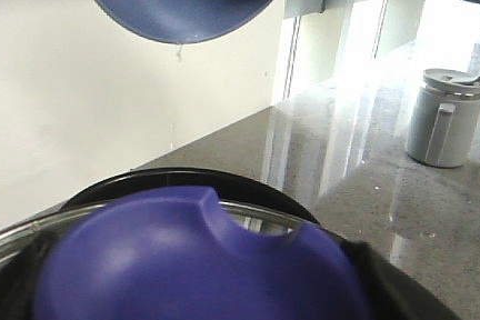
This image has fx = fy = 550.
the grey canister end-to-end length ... 0.142 m
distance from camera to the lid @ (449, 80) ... 0.778 m
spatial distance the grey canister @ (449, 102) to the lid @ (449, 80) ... 0.049 m
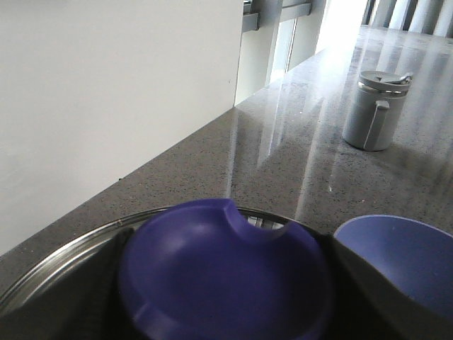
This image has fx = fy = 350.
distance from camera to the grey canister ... 0.579 m
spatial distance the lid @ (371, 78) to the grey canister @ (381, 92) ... 0.035 m
